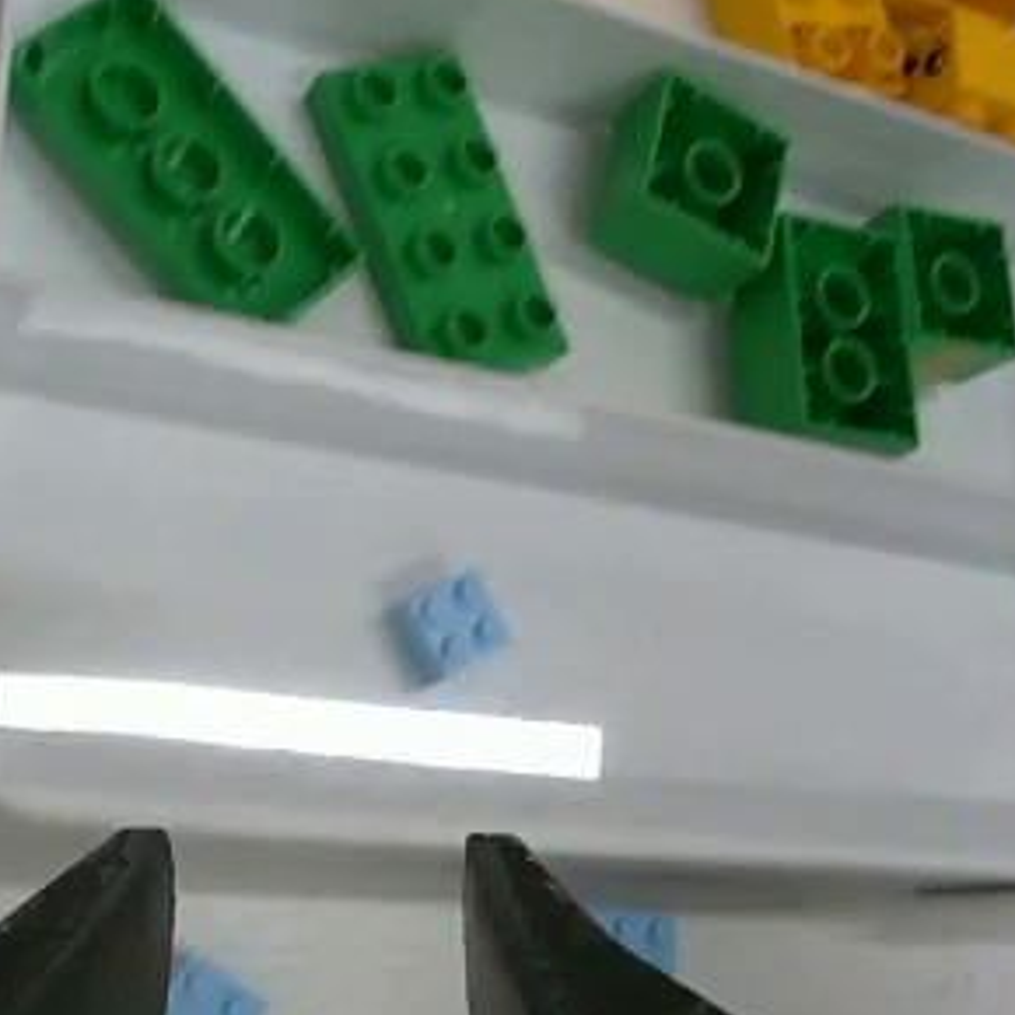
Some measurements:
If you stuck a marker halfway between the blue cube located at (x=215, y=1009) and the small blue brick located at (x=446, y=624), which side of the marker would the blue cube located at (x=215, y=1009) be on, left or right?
Left
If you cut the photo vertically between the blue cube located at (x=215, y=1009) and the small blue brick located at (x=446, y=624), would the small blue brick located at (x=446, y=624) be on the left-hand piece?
No
